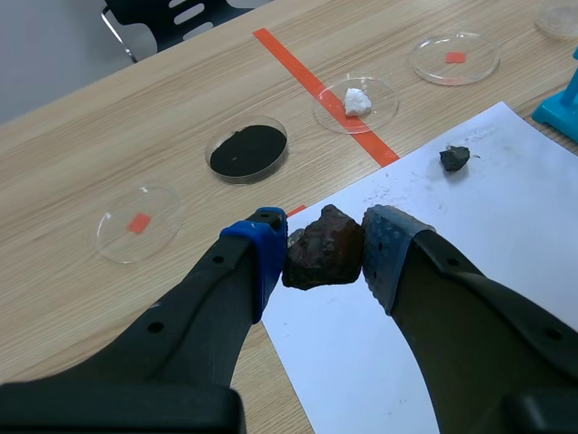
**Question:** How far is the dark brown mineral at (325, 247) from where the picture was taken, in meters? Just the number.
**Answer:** 0.136

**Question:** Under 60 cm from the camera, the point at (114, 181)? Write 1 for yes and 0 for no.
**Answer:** 1

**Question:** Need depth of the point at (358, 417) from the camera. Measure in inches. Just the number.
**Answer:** 8.9

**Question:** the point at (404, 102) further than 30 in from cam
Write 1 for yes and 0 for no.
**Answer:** 0

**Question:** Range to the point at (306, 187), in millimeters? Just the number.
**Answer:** 343

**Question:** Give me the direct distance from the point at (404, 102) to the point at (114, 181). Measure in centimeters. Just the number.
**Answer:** 32.8

